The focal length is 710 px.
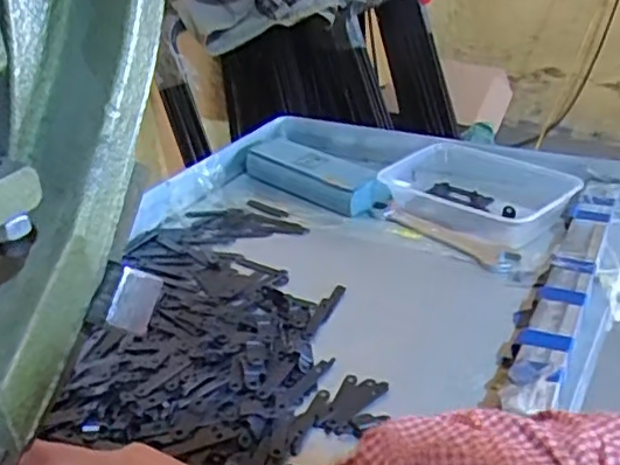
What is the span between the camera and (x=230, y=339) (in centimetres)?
49.2

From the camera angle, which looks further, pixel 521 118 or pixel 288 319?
pixel 521 118

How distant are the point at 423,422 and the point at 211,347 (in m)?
0.185

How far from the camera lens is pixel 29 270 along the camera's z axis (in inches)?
8.43

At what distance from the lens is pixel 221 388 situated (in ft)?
1.458

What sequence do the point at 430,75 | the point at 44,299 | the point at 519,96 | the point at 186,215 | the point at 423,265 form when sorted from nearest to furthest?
the point at 44,299 < the point at 423,265 < the point at 186,215 < the point at 430,75 < the point at 519,96

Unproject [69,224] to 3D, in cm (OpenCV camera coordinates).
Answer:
(-7.2, -0.2, 21.0)

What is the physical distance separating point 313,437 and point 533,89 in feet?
8.111

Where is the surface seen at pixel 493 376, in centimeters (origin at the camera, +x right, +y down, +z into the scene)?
(12.0, 9.5, 46.7)

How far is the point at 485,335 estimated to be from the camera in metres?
0.506

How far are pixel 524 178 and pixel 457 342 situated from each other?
23.9 centimetres

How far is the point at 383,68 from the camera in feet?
5.978

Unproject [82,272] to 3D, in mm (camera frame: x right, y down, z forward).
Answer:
(-69, 12, 213)

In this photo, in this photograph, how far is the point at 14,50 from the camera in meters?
0.213

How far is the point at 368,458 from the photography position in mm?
314

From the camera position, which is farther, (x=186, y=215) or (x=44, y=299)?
(x=186, y=215)

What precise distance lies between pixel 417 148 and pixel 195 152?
2.848 feet

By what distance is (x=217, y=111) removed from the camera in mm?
1829

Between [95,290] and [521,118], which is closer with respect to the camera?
[95,290]

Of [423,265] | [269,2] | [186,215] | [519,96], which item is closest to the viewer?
[423,265]

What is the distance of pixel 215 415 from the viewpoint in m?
0.428

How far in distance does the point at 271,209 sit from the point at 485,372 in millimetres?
296

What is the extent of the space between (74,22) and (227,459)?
10.29 inches
